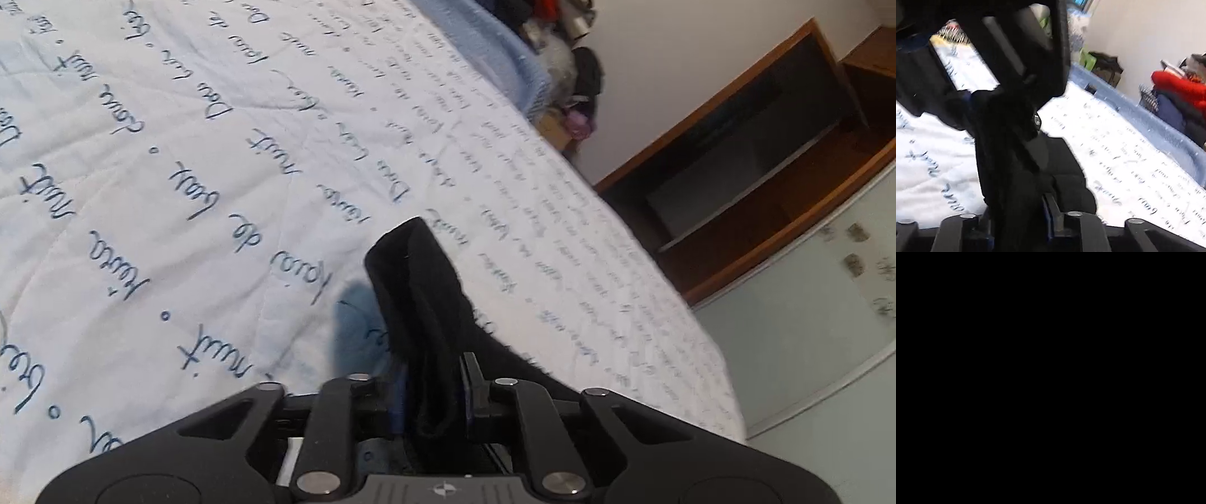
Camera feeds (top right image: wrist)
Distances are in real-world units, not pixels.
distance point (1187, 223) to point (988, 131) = 37.1 cm
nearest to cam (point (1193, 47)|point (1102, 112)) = point (1102, 112)
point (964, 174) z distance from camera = 23.4 cm
